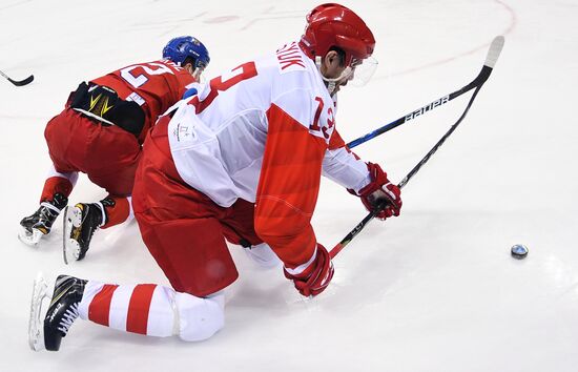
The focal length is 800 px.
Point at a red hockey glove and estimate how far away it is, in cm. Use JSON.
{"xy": [380, 193], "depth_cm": 314.0}
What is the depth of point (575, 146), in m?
3.81
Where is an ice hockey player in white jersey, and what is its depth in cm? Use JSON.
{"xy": [234, 186], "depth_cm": 278.0}
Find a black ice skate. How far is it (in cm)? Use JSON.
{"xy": [55, 311], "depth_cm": 269.6}
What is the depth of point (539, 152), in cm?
377.0
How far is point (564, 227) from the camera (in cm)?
317.5
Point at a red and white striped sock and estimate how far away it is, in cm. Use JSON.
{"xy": [152, 310], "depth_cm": 270.5}
